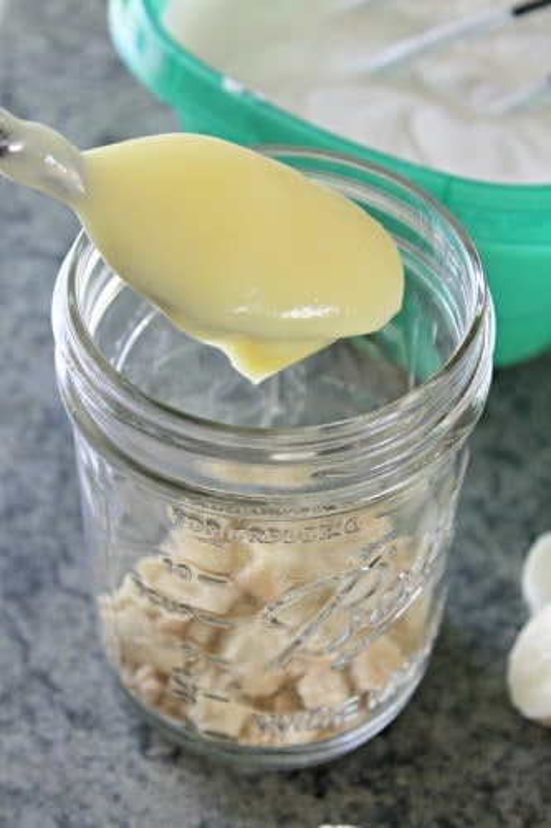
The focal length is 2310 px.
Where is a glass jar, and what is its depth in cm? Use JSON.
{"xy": [277, 495], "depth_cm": 45.3}
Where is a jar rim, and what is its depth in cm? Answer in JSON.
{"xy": [295, 434], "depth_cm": 43.9}
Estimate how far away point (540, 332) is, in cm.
58.0
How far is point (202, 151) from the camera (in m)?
0.444
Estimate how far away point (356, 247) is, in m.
0.454
